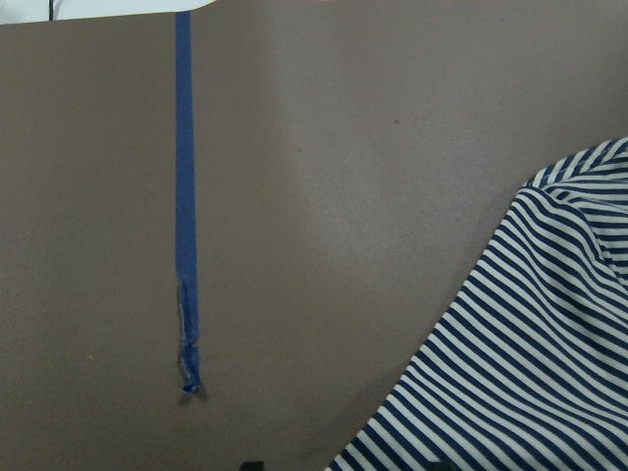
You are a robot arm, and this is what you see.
If I'm looking through this camera, how far away is the point at (48, 228)?
1. 0.115 m 2. 0.161 m 3. 0.227 m
3
Please determine how far apart the point at (557, 122) and the point at (48, 228) are.
1. 0.286 m 2. 0.463 m
1
Distance of the point at (408, 320) from the lens?
1. 0.103 m 2. 0.207 m 3. 0.051 m
2
